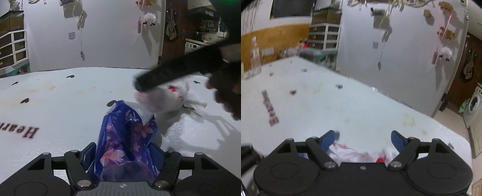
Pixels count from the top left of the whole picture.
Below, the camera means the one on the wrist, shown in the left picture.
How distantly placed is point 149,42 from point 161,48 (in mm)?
119

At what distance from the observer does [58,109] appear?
0.245 metres

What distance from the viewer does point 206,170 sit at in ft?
0.190

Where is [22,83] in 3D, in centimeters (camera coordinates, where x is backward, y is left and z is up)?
(-39.3, 37.3, 7.0)

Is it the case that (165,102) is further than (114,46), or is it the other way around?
(114,46)

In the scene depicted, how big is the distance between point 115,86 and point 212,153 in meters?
0.268

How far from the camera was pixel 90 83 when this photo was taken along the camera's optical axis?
0.357 metres

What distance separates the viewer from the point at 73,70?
463mm

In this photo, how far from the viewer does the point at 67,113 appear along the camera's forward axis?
9.13 inches

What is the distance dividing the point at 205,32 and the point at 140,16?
2.522 m

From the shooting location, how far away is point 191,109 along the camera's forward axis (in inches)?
9.77

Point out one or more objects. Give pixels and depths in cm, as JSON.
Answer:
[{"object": "white table", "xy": [56, 113], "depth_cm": 23.3}, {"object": "blue floral bag", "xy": [126, 141], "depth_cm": 12.1}]

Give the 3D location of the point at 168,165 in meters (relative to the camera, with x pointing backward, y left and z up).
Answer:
(-0.072, -0.031, -0.043)

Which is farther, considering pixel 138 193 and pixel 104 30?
pixel 104 30

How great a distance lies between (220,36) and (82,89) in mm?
2790

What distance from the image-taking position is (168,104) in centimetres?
19.4

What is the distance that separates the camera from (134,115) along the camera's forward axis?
0.143 m

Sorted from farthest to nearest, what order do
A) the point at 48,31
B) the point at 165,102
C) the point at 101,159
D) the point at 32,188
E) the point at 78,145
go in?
the point at 48,31 → the point at 165,102 → the point at 78,145 → the point at 101,159 → the point at 32,188
